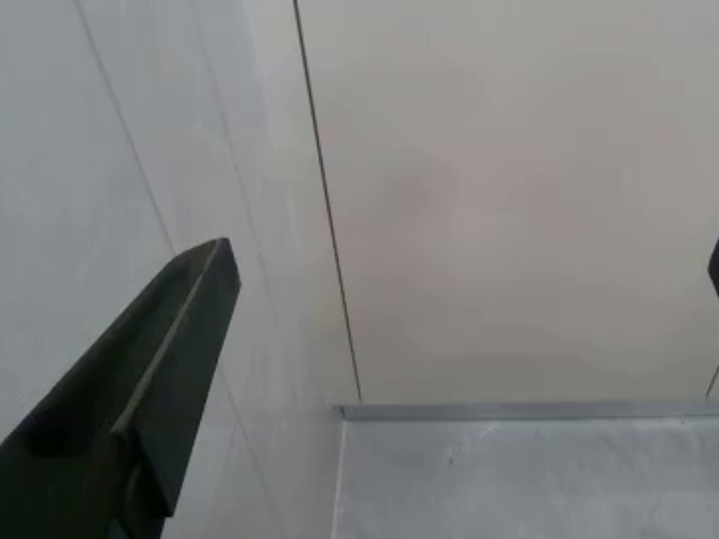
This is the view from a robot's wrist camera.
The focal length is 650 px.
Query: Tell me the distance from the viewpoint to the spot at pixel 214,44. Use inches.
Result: About 16.0 inches.
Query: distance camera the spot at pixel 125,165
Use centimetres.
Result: About 28.5 centimetres.
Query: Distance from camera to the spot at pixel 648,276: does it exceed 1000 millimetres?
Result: No.
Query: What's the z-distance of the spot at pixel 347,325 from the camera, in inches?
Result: About 26.9 inches.
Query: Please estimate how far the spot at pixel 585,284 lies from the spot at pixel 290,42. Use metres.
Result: About 0.352 metres.
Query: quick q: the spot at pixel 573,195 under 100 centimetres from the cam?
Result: Yes.
